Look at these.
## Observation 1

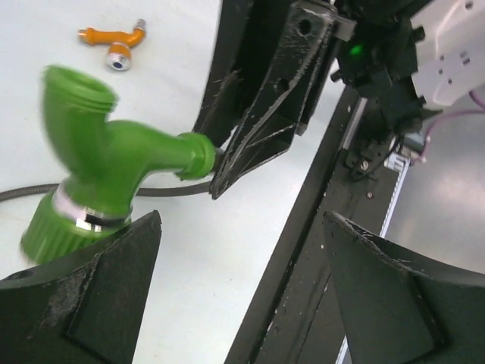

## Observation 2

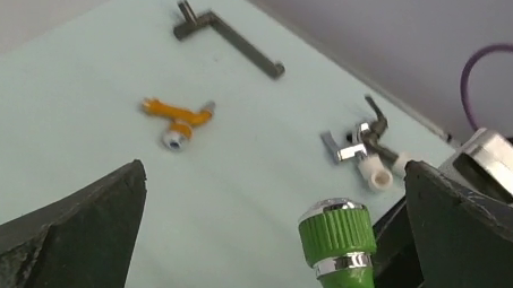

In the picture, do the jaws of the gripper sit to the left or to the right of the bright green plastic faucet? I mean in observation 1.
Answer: right
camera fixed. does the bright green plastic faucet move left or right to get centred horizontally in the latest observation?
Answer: left
